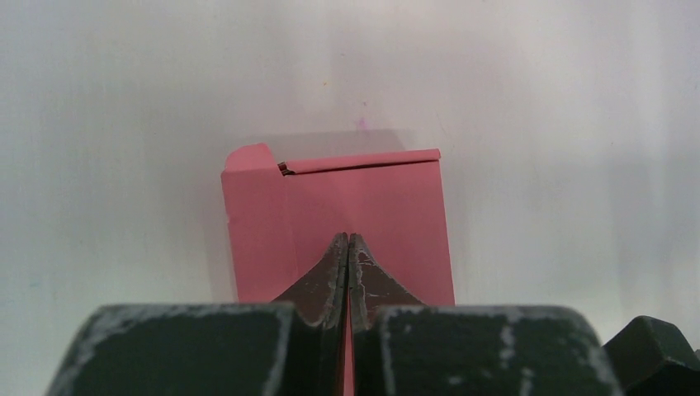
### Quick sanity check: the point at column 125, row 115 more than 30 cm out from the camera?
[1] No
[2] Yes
[1]

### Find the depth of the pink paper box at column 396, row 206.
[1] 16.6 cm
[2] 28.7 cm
[1]

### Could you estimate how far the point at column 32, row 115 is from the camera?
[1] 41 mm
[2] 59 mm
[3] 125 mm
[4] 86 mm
[3]

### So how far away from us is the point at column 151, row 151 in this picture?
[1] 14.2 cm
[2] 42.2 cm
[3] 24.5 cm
[1]

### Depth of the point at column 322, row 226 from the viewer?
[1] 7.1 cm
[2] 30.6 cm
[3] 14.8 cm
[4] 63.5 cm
[3]

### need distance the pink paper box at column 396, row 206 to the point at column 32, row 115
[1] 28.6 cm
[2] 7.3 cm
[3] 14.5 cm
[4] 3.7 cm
[3]

